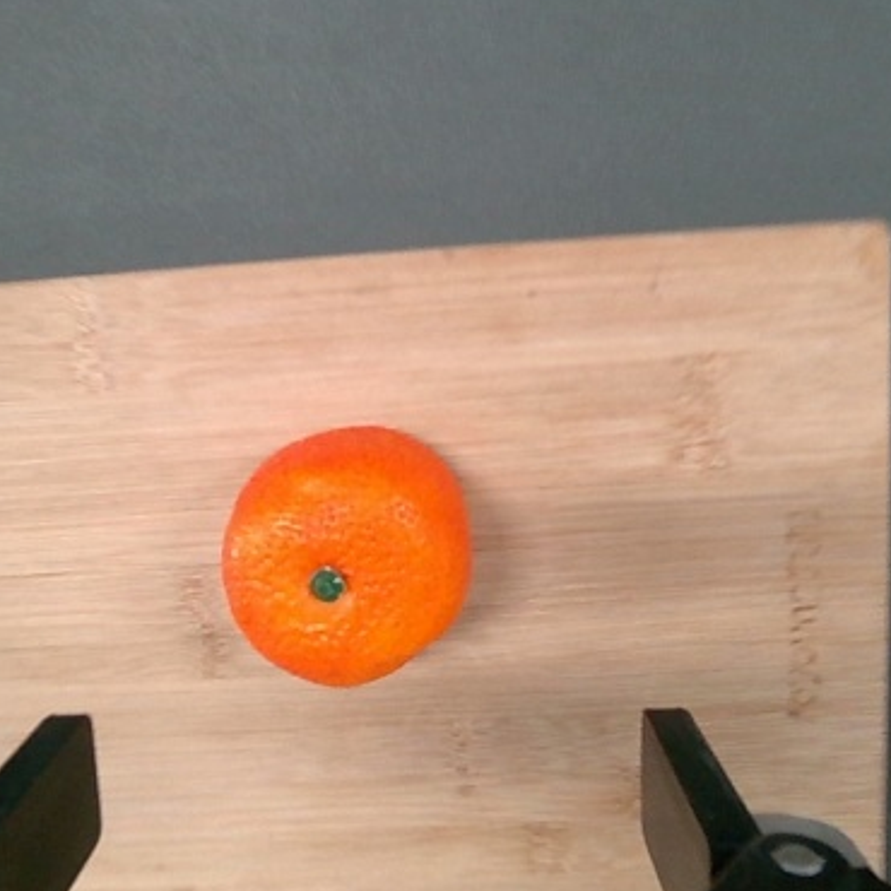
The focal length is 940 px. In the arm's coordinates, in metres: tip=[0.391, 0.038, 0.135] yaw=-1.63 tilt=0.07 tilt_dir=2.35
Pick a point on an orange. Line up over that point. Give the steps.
Orange: at (347, 552)
Spot straight below the gripper: (405, 619)
Offset right in the picture ≈ -0.014 m
Offset up in the picture ≈ 0.018 m
Picture right, in the arm's axes = (cos(yaw), sin(yaw)) = (cos(-1.63), sin(-1.63)) = (-0.059, -0.998)
Picture up, in the arm's axes = (-sin(yaw), cos(yaw)) = (0.998, -0.059)
Move = offset right × picture right + offset up × picture up = -0.014 × (-0.059, -0.998) + 0.018 × (0.998, -0.059) = (0.019, 0.013) m
Goal = tip + move = (0.391, 0.038) + (0.019, 0.013) = (0.410, 0.051) m
Length of the move = √(0.019² + 0.013²) = 0.023 m
Lined up already (within 0.02 m)? 0.023 ≥ 0.02, so no
